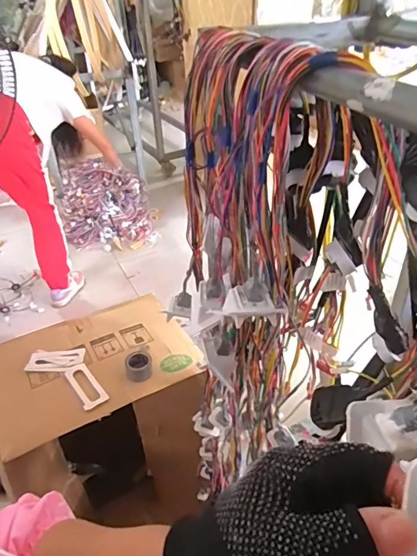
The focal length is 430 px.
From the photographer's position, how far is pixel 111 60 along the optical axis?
222.7cm

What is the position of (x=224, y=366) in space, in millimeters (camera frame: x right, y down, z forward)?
(19, 102, 490)

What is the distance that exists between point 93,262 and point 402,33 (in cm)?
181.6

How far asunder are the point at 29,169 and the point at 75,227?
84.5 centimetres

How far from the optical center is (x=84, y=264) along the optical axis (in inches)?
82.65

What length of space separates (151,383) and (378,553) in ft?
2.028

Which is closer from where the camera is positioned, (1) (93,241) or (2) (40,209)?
(2) (40,209)

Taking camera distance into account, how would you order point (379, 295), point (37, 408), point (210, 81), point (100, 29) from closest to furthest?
point (379, 295) → point (210, 81) → point (37, 408) → point (100, 29)

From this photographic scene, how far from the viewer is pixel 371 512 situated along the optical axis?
196 mm

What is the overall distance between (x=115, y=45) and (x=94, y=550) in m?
2.328

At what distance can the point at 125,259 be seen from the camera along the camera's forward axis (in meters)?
2.098

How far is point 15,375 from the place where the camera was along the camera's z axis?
0.791m

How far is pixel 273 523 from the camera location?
20.2 centimetres

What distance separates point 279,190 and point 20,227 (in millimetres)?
2169

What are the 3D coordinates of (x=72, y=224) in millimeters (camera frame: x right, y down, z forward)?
(-703, -274, 2215)

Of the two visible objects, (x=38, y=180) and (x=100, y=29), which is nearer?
(x=38, y=180)

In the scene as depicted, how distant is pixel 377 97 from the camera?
0.264 meters

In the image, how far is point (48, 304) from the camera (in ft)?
5.884

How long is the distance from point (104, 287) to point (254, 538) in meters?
1.860

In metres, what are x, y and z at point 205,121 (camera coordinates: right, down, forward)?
(-0.003, -0.161, 0.442)

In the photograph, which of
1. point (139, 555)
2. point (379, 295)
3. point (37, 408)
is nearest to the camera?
point (139, 555)

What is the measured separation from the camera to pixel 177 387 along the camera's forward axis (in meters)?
0.992

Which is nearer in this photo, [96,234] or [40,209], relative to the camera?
[40,209]
